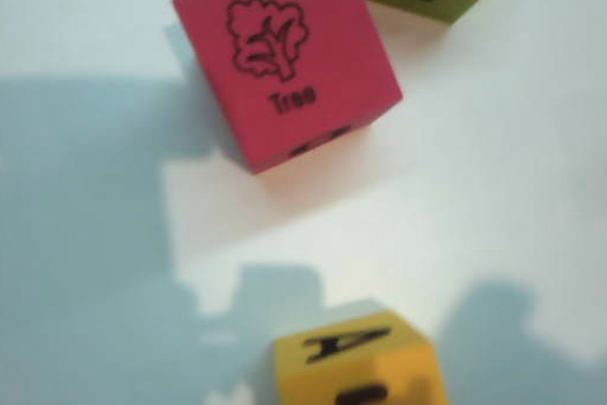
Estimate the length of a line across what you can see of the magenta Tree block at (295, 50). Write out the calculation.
True span ~ 5.0 cm
Edges: (210, 88), (371, 17)
Span in the image = sqrt((371 - 210)**2 + (88 - 17)**2) = 176 px
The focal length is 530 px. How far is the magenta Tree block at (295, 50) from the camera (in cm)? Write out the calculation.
Distance from the camera = focal length * true span / span in the image = 530 * 5.0 / 176 = 15.1 cm
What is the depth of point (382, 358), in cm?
16.4
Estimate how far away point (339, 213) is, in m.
0.21
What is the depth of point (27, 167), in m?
0.20
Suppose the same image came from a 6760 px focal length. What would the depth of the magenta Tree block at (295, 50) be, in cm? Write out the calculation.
Distance from the camera = focal length * true span / span in the image = 6760 * 5.0 / 176 = 192.0 cm
